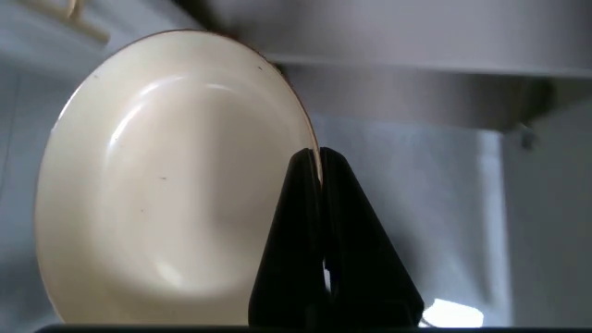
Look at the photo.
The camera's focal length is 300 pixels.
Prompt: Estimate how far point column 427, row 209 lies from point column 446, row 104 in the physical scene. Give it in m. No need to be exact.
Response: 0.25 meters

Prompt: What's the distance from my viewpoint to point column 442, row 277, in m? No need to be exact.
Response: 0.68 meters

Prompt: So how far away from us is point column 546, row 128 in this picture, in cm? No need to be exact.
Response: 42 centimeters

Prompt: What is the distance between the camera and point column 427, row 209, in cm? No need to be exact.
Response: 70 centimeters

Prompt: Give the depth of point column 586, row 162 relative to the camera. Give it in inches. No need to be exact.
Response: 13 inches

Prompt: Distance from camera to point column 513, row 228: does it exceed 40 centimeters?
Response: Yes

